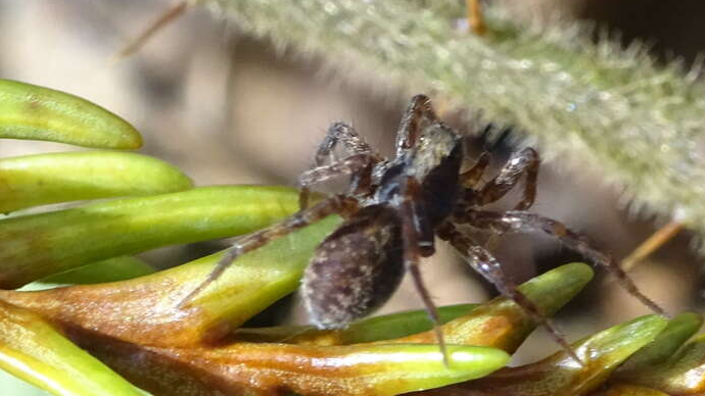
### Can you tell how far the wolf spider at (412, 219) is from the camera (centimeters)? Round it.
6 cm

